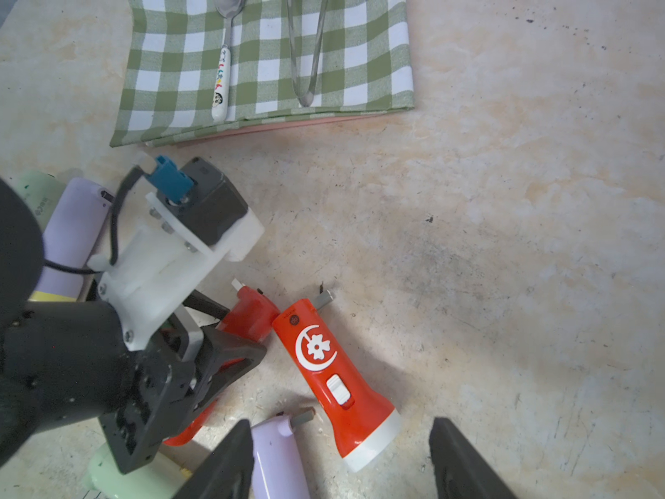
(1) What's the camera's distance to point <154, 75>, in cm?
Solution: 33 centimeters
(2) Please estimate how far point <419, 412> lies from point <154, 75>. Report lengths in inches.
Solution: 16 inches
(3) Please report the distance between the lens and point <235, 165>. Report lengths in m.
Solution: 0.29 meters
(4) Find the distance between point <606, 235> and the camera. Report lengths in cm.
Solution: 21 centimeters
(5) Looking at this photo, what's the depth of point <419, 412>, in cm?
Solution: 20 centimeters
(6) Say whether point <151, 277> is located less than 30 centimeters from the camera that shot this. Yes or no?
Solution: Yes
